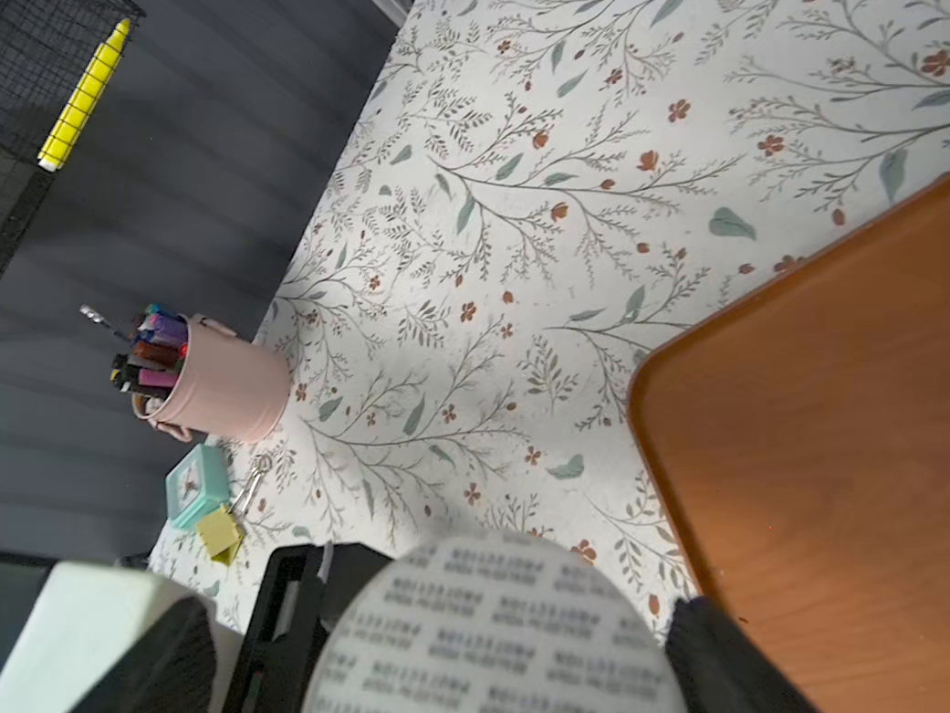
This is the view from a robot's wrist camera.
the round lid located at (499, 676) lateral offset from jaws: 0.6 centimeters to the right
estimated depth of the round lid located at (499, 676): 7.7 centimeters
